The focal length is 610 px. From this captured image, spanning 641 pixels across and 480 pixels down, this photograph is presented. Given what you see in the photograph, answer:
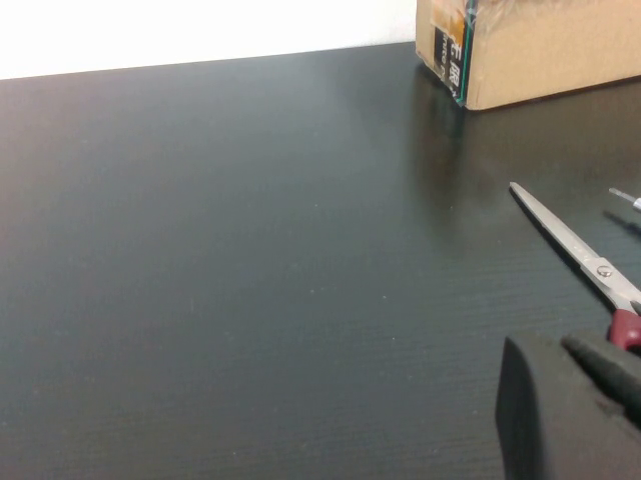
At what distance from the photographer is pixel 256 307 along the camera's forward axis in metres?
0.321

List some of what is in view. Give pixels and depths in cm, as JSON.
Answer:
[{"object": "scissors", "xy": [576, 247], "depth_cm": 33.6}]

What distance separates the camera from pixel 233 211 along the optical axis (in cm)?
38.7

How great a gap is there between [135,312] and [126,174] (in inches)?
5.57

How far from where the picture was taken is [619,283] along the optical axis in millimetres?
311

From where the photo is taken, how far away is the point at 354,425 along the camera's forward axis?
0.868 feet

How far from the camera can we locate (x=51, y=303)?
33.3 centimetres

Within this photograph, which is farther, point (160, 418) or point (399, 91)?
point (399, 91)

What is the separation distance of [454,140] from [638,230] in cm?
13.9

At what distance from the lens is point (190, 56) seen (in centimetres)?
57.0

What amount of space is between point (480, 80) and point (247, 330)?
26.6cm

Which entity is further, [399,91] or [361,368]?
[399,91]

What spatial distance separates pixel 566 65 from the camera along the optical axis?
0.458 meters

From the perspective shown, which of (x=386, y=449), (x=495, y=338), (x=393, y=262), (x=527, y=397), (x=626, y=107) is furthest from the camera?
(x=626, y=107)

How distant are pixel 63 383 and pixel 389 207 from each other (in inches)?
8.26

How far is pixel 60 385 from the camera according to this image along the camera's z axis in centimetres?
29.1

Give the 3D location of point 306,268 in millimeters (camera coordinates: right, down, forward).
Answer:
(-6, 8, 342)

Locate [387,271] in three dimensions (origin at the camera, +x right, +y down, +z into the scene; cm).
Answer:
(3.9, 1.0, 33.7)
